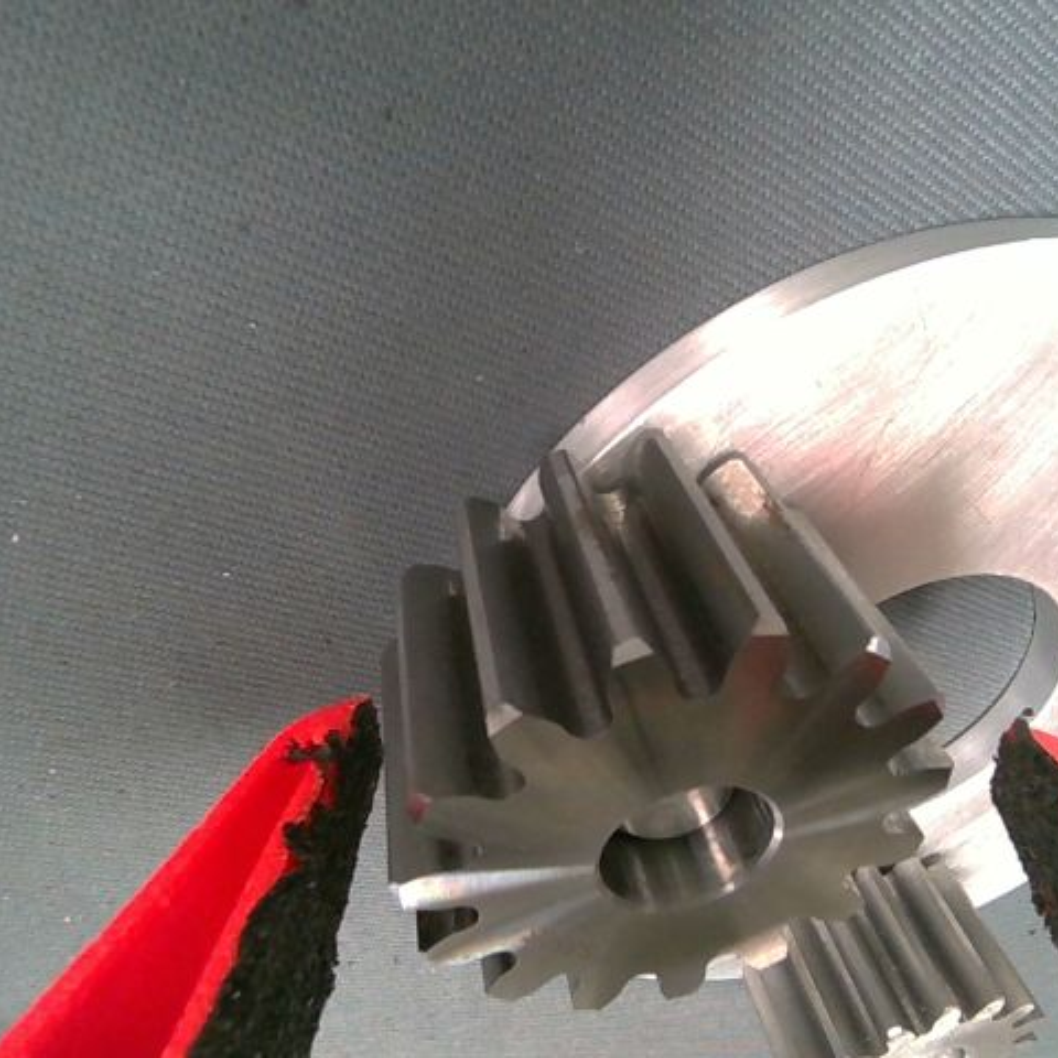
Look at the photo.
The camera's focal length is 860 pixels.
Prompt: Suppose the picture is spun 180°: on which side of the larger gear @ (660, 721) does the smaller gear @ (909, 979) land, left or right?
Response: Left.

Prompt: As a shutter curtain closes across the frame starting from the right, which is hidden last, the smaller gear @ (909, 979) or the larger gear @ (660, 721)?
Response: The larger gear.

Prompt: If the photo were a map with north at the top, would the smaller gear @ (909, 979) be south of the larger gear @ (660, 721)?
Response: Yes.

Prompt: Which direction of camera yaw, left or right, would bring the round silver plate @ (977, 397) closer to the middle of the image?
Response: Right.

